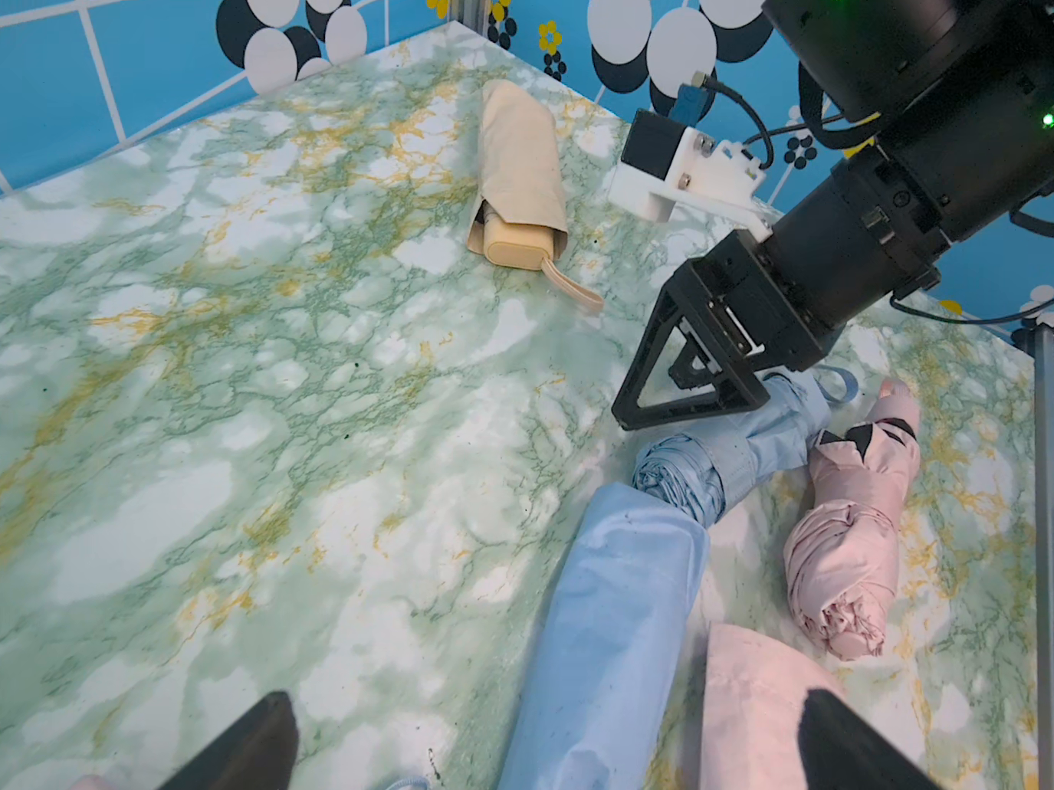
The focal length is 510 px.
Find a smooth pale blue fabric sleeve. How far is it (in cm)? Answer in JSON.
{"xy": [597, 686], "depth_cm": 22.0}
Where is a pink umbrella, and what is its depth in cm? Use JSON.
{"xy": [842, 558], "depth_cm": 26.7}
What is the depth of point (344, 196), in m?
0.411
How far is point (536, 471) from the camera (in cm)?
31.6
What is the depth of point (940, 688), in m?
0.297
